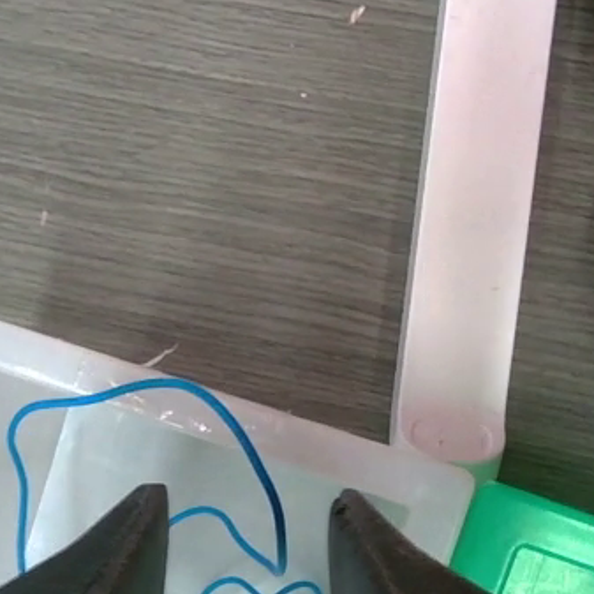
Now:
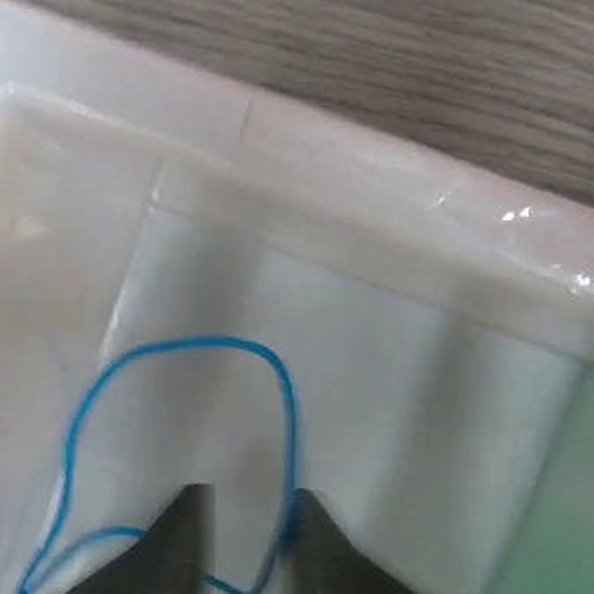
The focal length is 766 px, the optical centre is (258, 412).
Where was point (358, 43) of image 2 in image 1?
[218, 267]
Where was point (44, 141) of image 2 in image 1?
out of view
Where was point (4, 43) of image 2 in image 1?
out of view
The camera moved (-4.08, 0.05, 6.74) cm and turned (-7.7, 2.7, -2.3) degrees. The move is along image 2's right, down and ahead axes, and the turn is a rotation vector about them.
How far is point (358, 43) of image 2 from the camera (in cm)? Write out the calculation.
Match in image 1: (218, 267)
Lens distortion: small
Without the rotation = (218, 267) rotated by (7.7, -2.7, 2.3) degrees = (188, 154)
Shift in x = 188 - 358 = -170 px
Pixels from centre = 188 - 258 = -70 px
Depth = (focal length * move right - pixels from centre * move ahead) / shift = (766 * (-4.08) - (-70) * 6.74) / (-170) = (-3125.28 - (-471.8)) / (-170) = -2653.48 / (-170) = 15.6 cm
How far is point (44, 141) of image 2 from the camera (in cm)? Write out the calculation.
Match in image 1: out of view, so can't triangulate
Depth: about 9.3 cm
